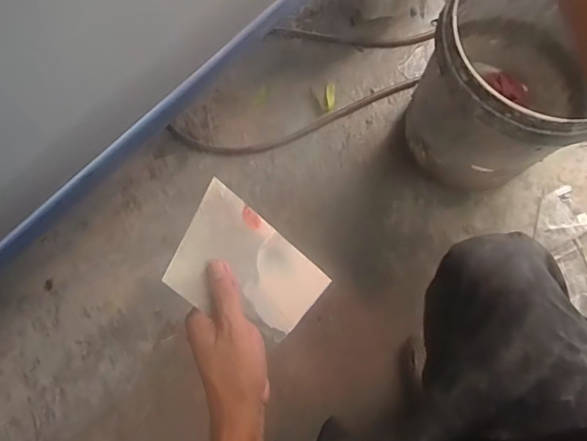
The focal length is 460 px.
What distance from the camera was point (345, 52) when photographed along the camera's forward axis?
99.8cm

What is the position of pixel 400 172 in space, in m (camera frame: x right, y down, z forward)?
(0.218, -0.098, 0.933)

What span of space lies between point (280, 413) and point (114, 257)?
0.43 meters

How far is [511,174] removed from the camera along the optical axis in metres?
0.85

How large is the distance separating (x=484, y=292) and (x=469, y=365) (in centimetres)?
7.4

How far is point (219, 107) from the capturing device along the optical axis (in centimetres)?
97.0

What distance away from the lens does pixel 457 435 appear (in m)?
0.44

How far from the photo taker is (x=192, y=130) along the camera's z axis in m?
0.94

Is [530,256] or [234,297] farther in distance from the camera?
[530,256]

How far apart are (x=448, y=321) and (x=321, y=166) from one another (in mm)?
526

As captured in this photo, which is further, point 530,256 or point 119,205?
point 119,205

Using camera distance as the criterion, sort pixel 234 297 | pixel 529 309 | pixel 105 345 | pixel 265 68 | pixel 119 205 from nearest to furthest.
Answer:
pixel 234 297, pixel 529 309, pixel 105 345, pixel 119 205, pixel 265 68

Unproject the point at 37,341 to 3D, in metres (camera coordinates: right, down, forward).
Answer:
(-0.458, 0.217, 0.818)

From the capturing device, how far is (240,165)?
936 millimetres

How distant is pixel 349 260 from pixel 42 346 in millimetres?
577

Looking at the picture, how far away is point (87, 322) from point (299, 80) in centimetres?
64.2

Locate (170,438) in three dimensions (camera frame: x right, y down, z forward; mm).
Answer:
(-206, 363, 762)

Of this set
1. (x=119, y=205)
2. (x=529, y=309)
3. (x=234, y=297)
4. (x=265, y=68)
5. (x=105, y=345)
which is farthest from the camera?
(x=265, y=68)

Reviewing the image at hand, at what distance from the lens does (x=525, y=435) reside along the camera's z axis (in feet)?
1.53

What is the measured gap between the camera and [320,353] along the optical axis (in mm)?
805

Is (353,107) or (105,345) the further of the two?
(353,107)

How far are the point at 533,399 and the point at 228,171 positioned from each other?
2.167ft

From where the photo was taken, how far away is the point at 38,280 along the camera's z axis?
33.41 inches
